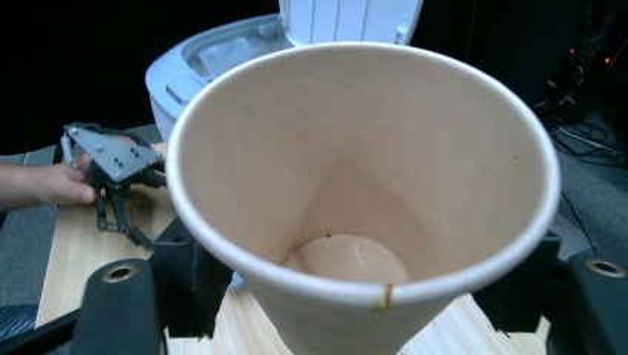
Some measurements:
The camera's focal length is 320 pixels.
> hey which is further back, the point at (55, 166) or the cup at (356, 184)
The point at (55, 166).
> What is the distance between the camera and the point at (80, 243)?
Approximately 43.1 centimeters.
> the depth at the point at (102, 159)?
Approximately 36.4 centimeters.
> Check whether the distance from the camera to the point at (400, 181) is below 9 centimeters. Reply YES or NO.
NO.
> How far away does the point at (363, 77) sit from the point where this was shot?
Approximately 9.4 centimeters.
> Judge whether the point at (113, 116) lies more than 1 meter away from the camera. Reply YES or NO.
YES.
